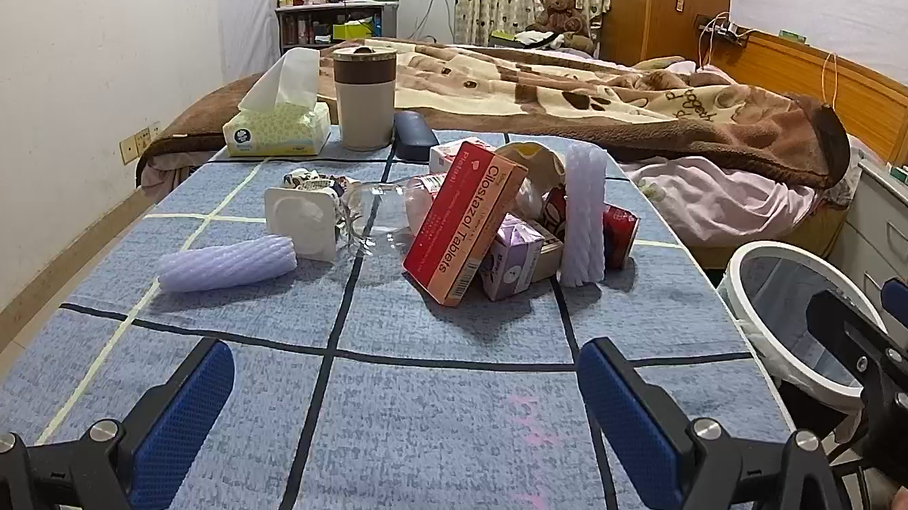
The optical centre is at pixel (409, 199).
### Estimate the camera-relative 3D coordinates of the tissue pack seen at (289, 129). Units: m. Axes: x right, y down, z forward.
-0.156, -0.121, 0.526

